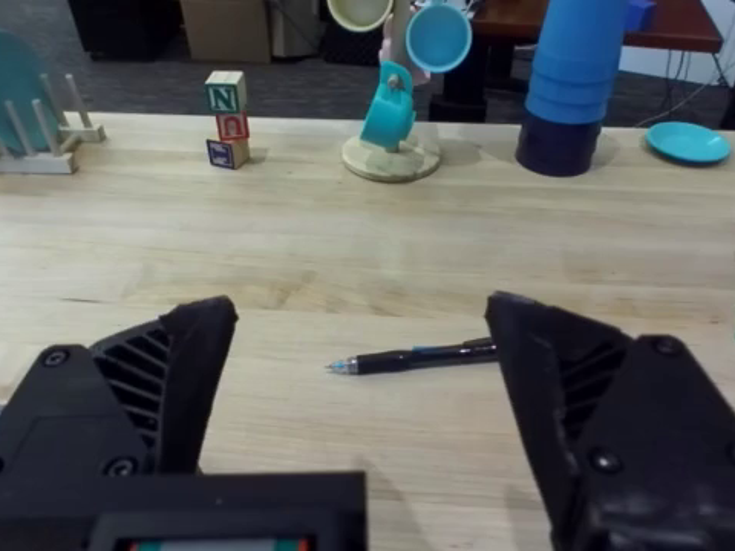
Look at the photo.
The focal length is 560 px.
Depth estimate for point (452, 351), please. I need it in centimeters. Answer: approximately 36.5 cm
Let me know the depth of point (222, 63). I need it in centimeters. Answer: approximately 311.8 cm
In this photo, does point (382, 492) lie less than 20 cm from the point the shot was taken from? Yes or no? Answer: no
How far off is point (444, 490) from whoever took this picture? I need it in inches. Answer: approximately 11.9 in
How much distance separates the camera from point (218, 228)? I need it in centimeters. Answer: approximately 48.0 cm
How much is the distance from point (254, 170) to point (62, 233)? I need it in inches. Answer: approximately 7.2 in
